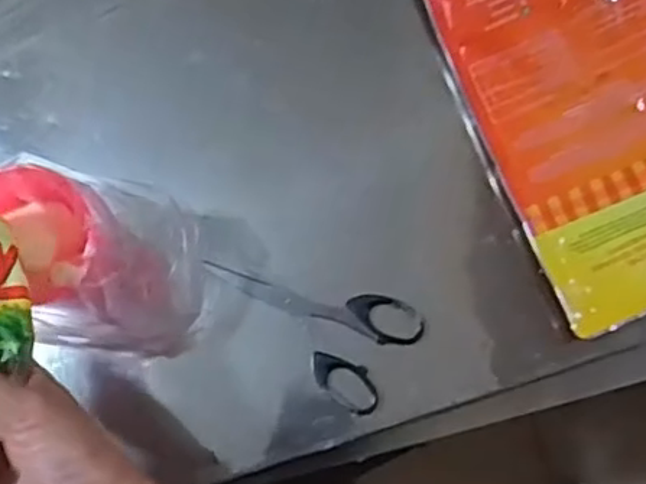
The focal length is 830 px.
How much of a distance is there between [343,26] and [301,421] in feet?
0.852

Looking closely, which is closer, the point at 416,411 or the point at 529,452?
the point at 416,411

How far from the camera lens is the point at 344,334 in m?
0.526

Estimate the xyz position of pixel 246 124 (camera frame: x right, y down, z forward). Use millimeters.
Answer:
(-52, -76, 555)

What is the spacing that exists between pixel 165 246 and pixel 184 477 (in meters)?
0.154

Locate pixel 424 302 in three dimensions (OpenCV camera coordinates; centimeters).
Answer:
(6.4, 4.0, 53.1)

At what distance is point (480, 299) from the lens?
21.22 inches

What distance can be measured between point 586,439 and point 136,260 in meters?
1.006

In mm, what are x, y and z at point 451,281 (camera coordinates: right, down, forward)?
(81, 26, 537)

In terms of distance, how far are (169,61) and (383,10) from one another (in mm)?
145

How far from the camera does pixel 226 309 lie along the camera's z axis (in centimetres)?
53.8

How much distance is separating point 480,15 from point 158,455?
1.149 feet

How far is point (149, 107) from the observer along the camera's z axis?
55.7 cm

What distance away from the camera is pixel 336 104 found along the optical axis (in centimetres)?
55.5

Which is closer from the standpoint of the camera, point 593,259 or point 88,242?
point 88,242

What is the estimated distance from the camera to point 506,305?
1.780 feet

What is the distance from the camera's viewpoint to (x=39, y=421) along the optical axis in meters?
0.318

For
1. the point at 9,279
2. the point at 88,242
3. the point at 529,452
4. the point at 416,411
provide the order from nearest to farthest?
the point at 9,279
the point at 88,242
the point at 416,411
the point at 529,452

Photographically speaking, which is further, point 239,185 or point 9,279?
point 239,185

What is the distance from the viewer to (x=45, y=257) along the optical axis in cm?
44.1

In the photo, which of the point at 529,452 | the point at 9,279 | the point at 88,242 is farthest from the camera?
the point at 529,452

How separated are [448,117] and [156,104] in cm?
19.2

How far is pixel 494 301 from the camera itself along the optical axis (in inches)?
21.34
